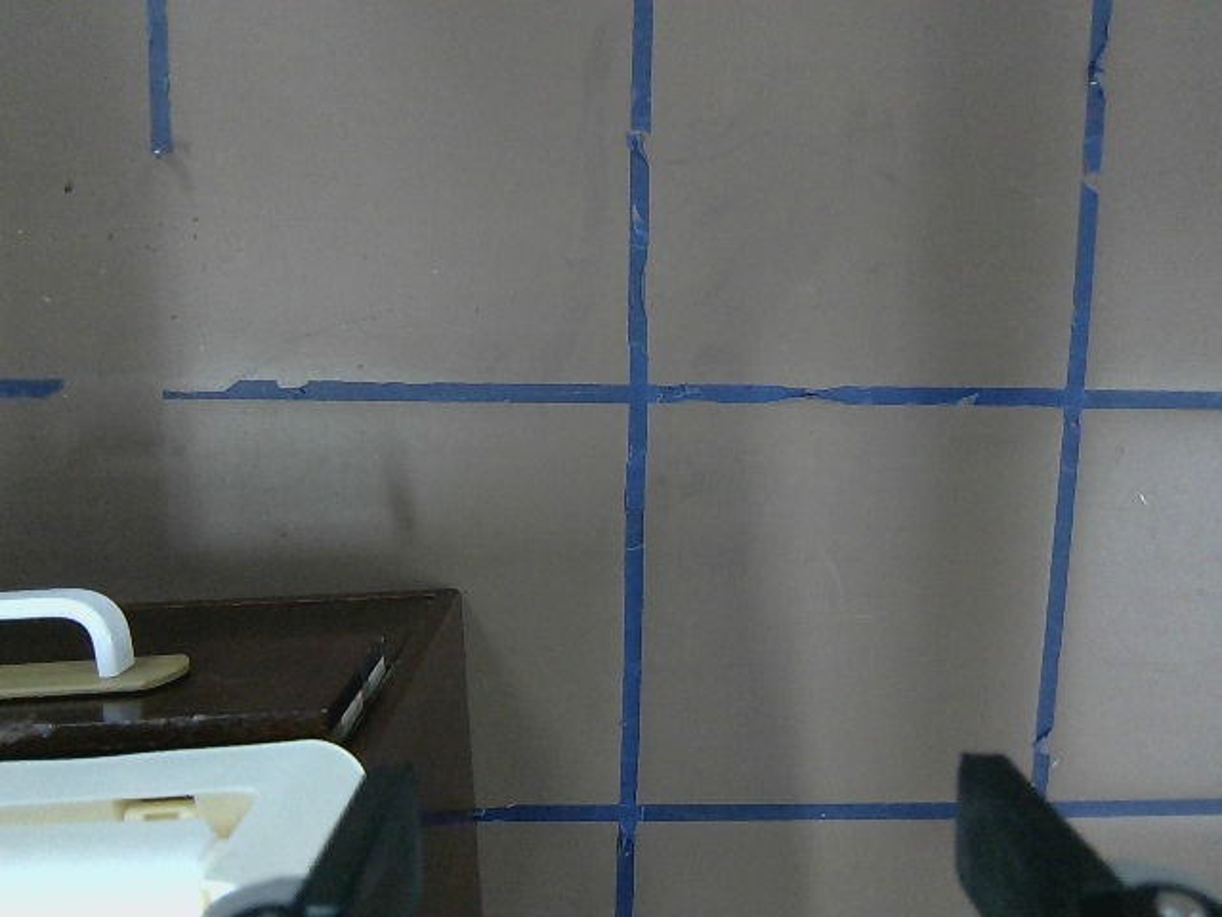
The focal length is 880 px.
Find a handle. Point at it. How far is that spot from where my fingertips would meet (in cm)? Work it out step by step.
Where the fingertips would meet: pixel (682, 784), depth ≈ 16.0 cm
Handle: pixel (83, 606), depth ≈ 35.6 cm
Forward = object depth − fingertip depth = 35.6 − 16.0 = 19.6 cm
Right of the fingertips ≈ -22.9 cm
Down from the fingertips ≈ 0.2 cm
Total distance = √(forward² + right² + down²) = √(19.6² + (-22.9)² + 0.2²) = 30.1 cm
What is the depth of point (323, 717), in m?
0.313
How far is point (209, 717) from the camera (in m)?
0.314
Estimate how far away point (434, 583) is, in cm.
48.4
